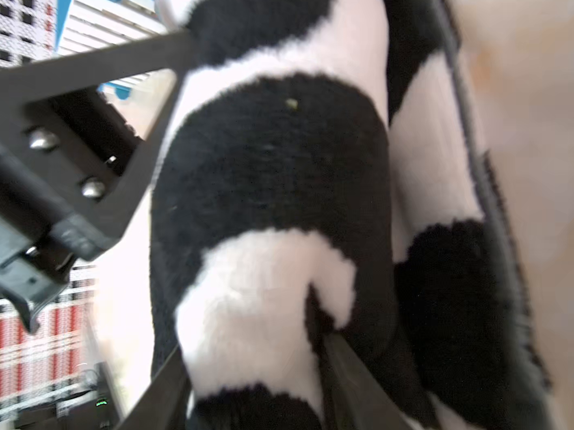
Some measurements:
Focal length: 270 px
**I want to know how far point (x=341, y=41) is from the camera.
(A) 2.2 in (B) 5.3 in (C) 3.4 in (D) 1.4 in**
(C) 3.4 in

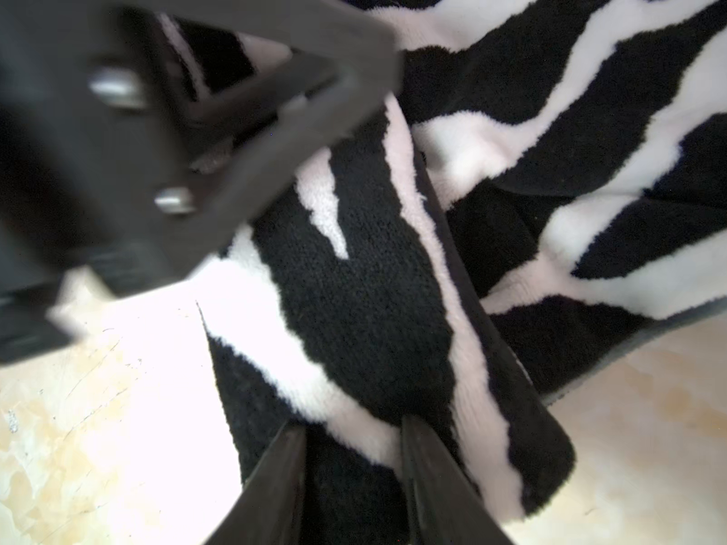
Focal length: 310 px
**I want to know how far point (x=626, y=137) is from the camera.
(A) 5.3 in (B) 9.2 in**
(A) 5.3 in

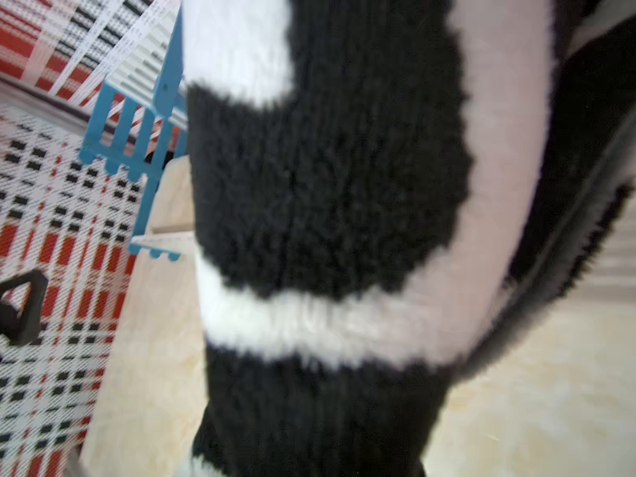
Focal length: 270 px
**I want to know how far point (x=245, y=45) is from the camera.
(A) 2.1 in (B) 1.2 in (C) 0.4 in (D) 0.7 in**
(A) 2.1 in

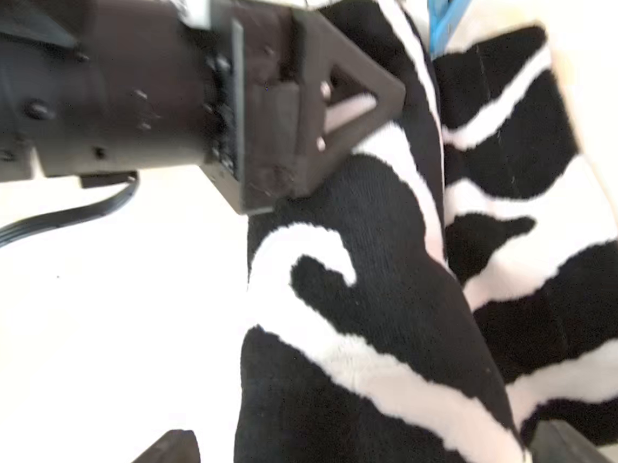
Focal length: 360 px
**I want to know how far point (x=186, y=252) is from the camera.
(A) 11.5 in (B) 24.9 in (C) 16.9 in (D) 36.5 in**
(A) 11.5 in

